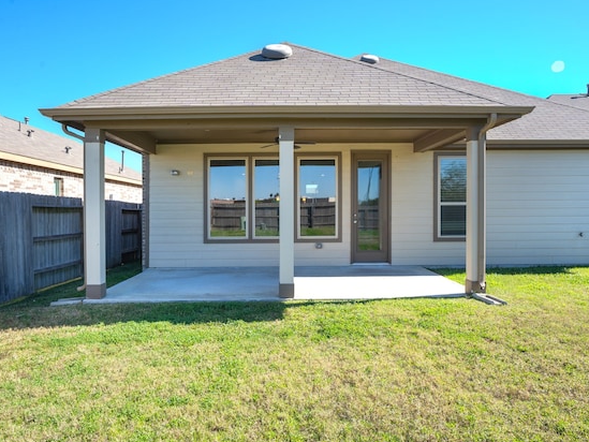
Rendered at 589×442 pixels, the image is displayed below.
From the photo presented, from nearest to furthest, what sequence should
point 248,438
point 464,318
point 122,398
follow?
point 248,438, point 122,398, point 464,318

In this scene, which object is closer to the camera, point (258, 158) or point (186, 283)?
point (186, 283)

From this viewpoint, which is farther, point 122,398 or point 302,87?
point 302,87

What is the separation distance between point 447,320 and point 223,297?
308cm

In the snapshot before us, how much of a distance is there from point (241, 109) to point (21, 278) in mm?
4370

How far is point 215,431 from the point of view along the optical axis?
2.34 m

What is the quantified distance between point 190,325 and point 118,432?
200cm

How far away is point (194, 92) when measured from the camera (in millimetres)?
5740

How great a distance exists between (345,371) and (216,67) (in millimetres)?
6030

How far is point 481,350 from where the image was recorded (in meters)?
3.60

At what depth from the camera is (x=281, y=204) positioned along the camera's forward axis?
5.37m

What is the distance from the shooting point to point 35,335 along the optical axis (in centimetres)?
404

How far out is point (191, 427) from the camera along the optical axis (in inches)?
93.4

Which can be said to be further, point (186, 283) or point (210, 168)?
point (210, 168)

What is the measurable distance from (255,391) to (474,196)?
4.45 m

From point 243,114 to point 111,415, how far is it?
3.97 m

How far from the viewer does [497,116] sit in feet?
17.8

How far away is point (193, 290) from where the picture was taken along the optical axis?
610 cm

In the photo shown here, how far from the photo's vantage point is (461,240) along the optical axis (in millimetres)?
8420

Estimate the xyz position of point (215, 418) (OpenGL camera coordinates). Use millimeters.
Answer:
(-525, -1307, -2469)

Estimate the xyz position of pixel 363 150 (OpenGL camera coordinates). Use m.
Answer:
(1.52, 1.56, -8.34)

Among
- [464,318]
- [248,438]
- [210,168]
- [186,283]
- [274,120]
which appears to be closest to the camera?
[248,438]

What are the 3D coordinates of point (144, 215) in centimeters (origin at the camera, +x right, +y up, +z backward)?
(-336, 13, -834)
